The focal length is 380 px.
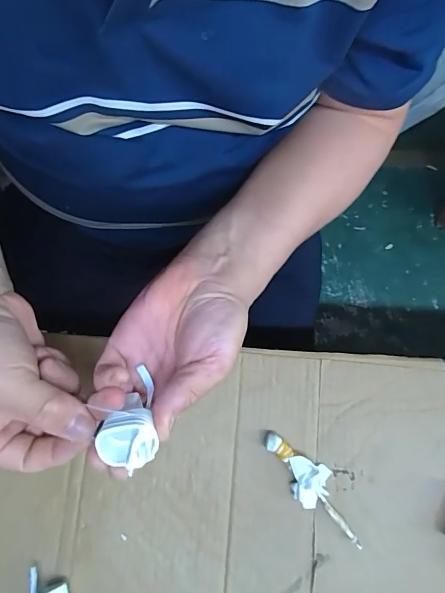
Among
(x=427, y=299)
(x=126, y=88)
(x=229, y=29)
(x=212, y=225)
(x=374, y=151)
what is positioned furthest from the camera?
(x=427, y=299)

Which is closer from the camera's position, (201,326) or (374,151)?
(201,326)

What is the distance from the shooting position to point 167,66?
0.257 meters

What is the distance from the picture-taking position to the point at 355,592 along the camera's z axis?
1.057 ft

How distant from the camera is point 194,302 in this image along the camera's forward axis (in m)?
0.268

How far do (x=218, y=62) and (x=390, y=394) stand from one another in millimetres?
305

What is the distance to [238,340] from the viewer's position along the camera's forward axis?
26.7 cm

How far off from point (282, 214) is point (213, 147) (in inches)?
3.48

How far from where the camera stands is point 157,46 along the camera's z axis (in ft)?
0.804

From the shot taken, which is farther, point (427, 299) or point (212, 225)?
point (427, 299)

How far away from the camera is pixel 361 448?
342 millimetres

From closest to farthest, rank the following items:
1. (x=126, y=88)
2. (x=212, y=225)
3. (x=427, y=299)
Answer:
(x=126, y=88)
(x=212, y=225)
(x=427, y=299)

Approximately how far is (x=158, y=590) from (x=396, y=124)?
459mm

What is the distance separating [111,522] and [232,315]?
0.708 feet

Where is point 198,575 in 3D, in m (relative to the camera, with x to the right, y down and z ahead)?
(-0.021, 0.231, 0.325)

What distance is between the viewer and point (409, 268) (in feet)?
3.668

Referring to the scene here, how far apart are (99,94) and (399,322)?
1017 mm

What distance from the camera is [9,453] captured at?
23.7 cm

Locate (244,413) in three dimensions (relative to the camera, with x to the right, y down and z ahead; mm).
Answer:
(18, 103, 345)

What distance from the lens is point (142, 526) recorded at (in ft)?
1.078

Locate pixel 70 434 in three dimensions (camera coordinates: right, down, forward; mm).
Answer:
(-96, 86, 237)

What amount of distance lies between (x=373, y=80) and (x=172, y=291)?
231mm

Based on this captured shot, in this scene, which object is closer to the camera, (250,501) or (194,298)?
(194,298)
